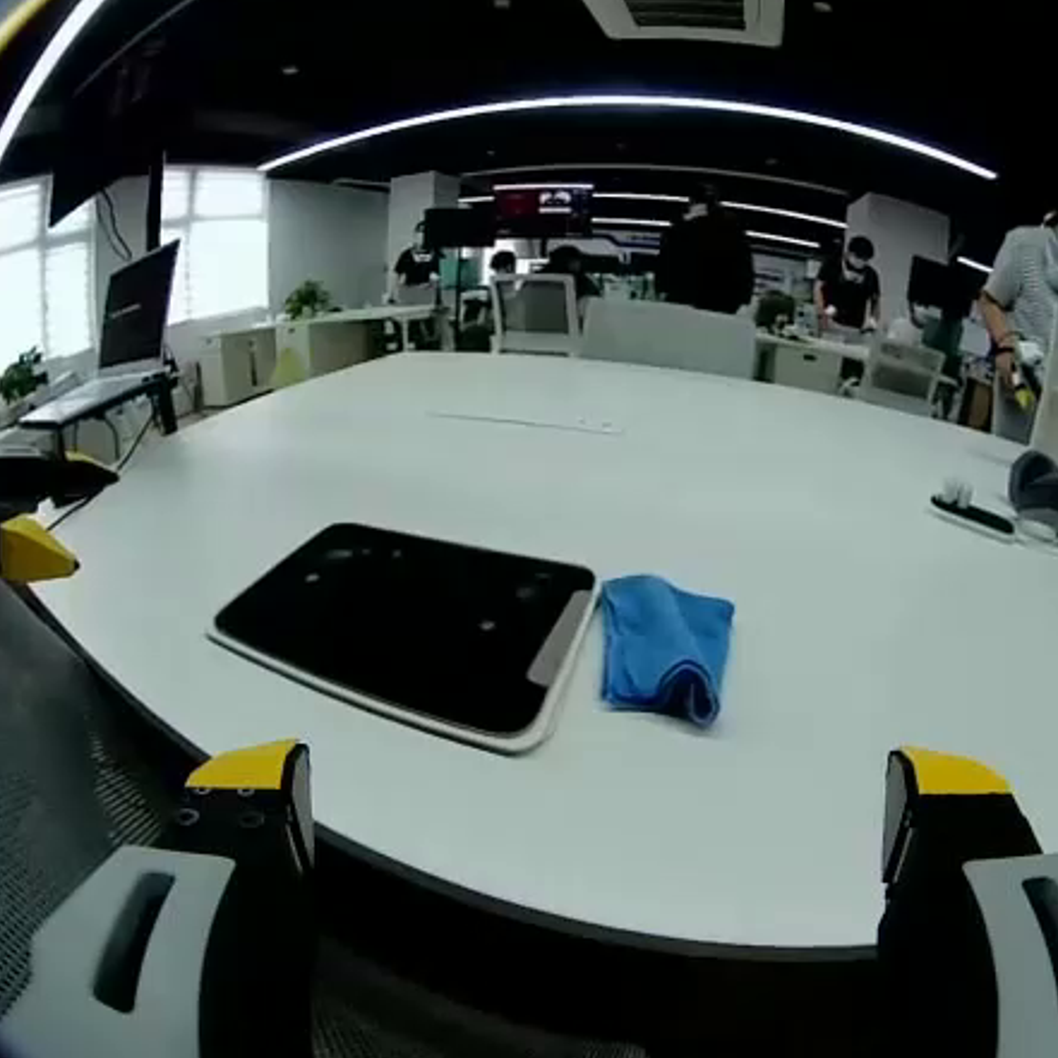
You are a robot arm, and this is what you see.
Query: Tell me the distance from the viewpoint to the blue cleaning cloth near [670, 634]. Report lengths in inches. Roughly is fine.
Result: 10 in
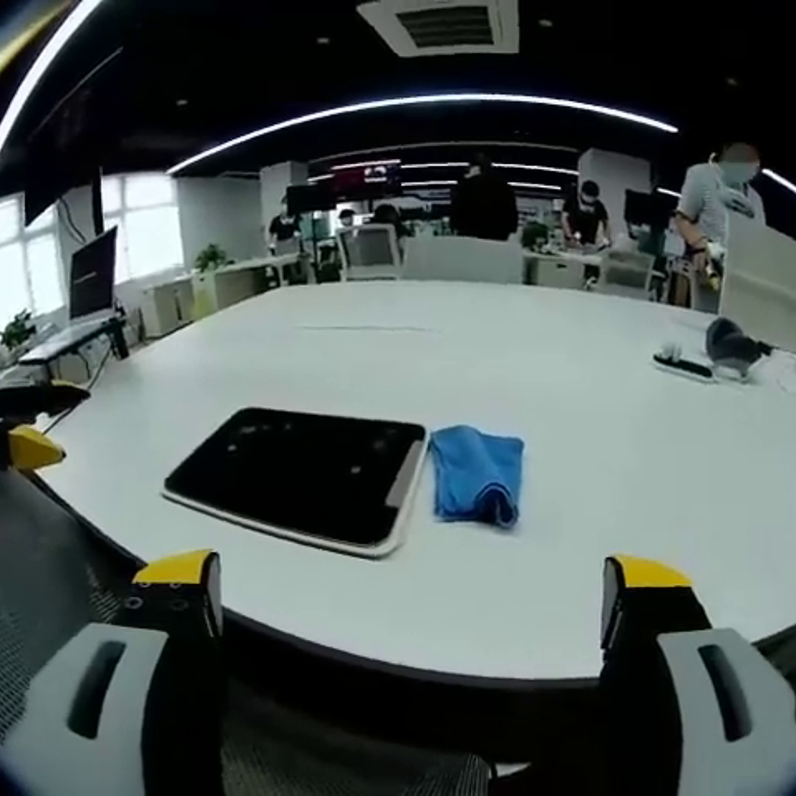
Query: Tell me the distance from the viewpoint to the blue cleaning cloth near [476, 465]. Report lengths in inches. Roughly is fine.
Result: 10 in
